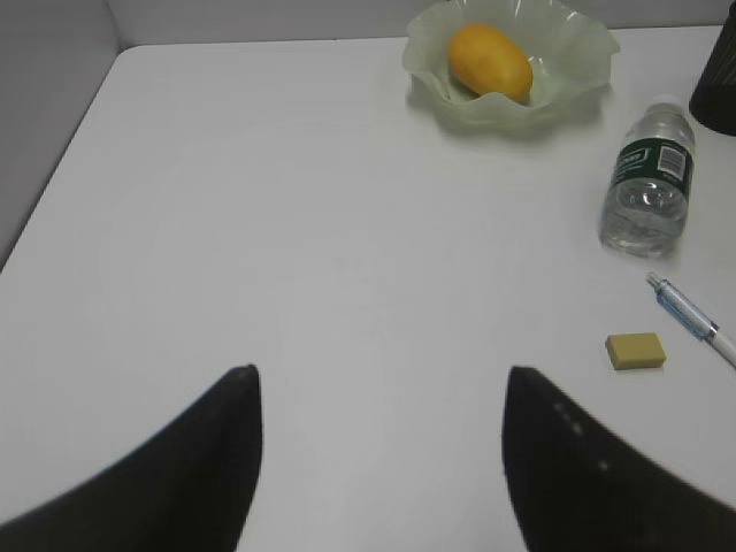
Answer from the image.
Q1. So how much further back is pixel <369, 59> than pixel <447, 136>, then? Use a full sentence.
A1. In this image, pixel <369, 59> is behind pixel <447, 136> by roughly 9.9 cm.

Q2. So how much further back is the mango at <491, 61> than pixel <10, 244>, then? Use a full sentence.
A2. In this image, the mango at <491, 61> is behind pixel <10, 244> by roughly 7.5 cm.

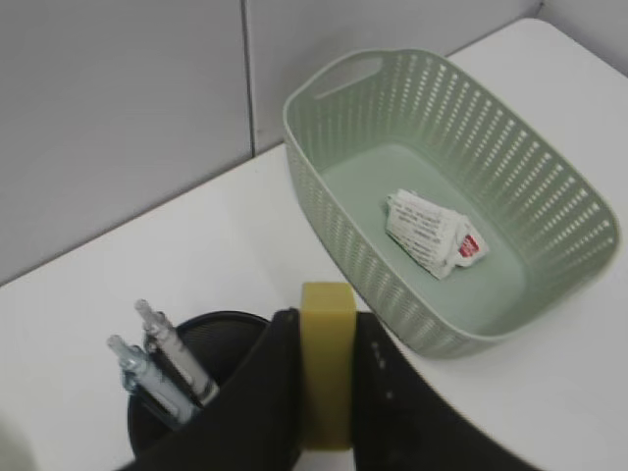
Q3. So how much further back is the waste paper at <434, 233> than pixel <432, 332>, then? Use a full sentence.
A3. In this image, the waste paper at <434, 233> is behind pixel <432, 332> by roughly 8.0 cm.

Q4. So how much further back is pixel <371, 67> than the yellow eraser at <326, 364>, then? Use a full sentence.
A4. In this image, pixel <371, 67> is behind the yellow eraser at <326, 364> by roughly 27.5 cm.

